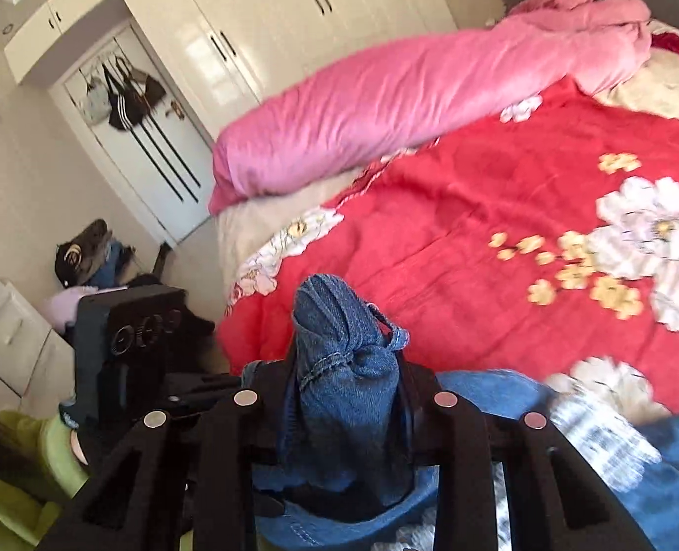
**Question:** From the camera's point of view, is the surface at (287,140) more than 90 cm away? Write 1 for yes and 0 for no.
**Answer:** 0

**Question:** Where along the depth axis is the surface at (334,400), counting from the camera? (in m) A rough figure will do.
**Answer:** 0.09 m

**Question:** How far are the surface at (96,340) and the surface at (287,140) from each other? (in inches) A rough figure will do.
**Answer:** 18 in

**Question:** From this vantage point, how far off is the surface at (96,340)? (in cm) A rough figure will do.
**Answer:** 12 cm

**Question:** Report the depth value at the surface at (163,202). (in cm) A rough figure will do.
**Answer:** 240 cm

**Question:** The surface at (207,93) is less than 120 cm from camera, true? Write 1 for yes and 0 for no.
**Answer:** 0

